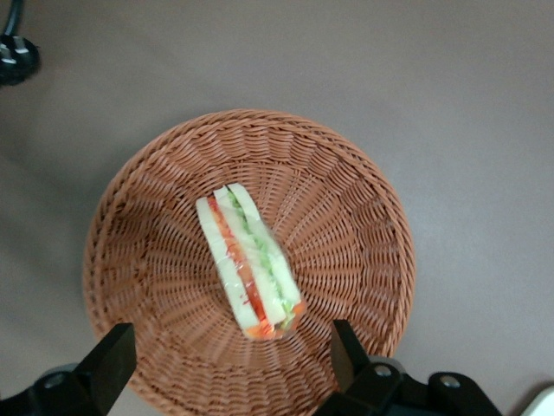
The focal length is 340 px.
At what distance from the camera does the spot at (428, 172) appear? Measure in mm. Answer: 350mm
From where this photo was taken, how far away is the spot at (13, 315)? Measure in mm. Answer: 341mm
Where in the image do you see a sandwich, and how far from the camera (in mm)? Answer: (249, 269), 244mm
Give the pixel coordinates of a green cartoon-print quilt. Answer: Can't see any green cartoon-print quilt
